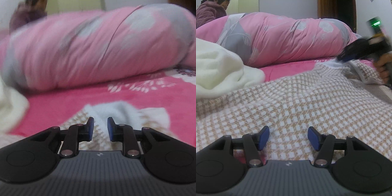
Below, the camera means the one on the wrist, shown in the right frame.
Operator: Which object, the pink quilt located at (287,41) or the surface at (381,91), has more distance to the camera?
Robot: pink quilt located at (287,41)
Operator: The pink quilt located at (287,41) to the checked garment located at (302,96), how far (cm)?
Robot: 32.6
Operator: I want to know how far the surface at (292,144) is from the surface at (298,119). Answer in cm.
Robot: 4.6
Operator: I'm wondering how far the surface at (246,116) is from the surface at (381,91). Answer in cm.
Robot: 34.2
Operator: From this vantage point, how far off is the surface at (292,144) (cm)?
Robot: 13.1
